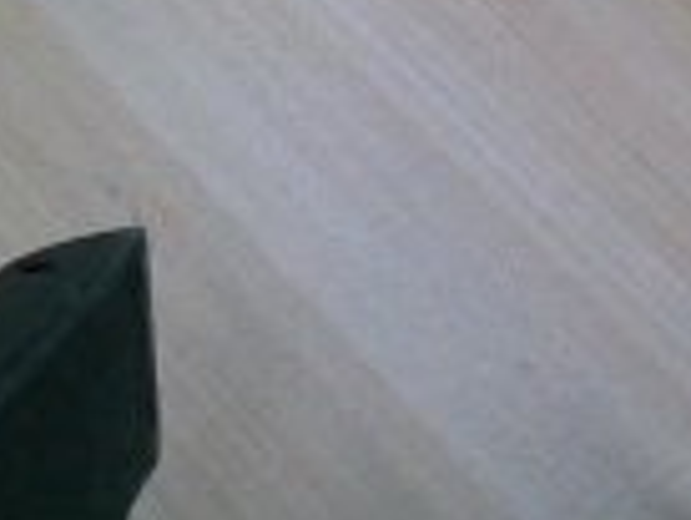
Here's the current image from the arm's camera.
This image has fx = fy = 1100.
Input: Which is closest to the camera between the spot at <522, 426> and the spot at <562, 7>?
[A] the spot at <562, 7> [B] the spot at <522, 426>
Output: [B]
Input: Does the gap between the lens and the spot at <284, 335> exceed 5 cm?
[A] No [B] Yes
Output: [B]
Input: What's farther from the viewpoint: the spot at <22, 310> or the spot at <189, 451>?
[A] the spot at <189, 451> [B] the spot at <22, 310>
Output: [A]
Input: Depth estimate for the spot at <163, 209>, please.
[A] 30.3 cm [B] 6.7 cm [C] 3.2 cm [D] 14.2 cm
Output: [D]
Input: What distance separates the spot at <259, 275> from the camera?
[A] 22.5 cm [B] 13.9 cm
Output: [B]
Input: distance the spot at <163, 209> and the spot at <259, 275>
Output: 1.5 cm.
